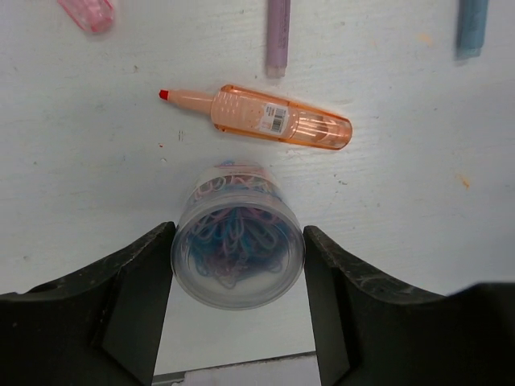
Teleop here, how wide is the orange marker @ (238, 110) so I can set the jaws?

Close to 2.5 centimetres.

The pink marker @ (276, 48) to the orange marker @ (238, 110), how far?

About 3.9 centimetres.

camera to the orange marker @ (238, 110) distance pls

About 18.1 centimetres.

